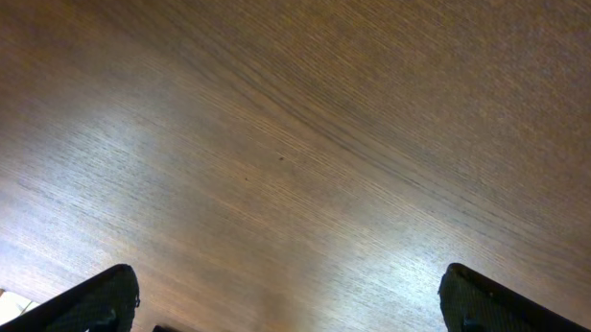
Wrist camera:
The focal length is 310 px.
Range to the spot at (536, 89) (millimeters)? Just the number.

228

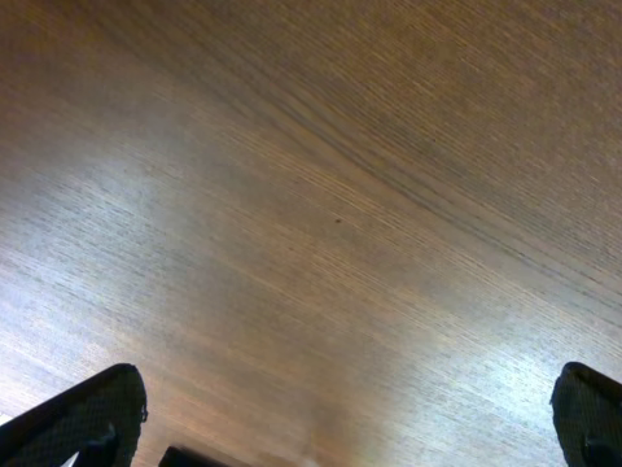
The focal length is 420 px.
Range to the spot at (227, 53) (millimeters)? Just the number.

242

